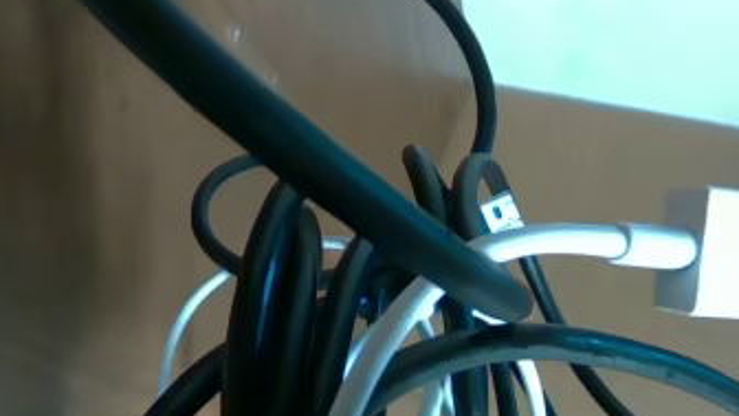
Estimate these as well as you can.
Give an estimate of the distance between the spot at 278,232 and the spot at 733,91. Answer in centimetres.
Straight line: 84.1 cm.
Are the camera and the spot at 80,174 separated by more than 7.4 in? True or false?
true
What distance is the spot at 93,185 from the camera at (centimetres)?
That's 32.7 cm.
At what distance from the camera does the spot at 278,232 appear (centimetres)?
Maybe 9.5 cm.
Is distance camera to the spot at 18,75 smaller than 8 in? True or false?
false
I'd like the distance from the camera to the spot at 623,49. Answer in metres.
It's 0.817 m away.
